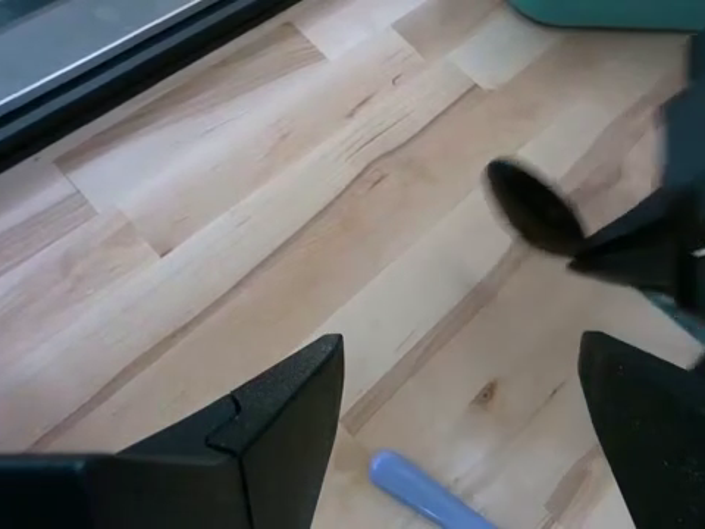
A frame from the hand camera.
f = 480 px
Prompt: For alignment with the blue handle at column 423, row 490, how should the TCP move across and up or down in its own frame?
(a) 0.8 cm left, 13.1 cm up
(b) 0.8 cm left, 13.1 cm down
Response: (b)

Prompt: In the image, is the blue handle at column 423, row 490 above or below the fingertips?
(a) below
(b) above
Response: (a)

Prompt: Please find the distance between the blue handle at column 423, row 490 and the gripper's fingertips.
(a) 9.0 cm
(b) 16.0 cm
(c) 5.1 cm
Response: (b)

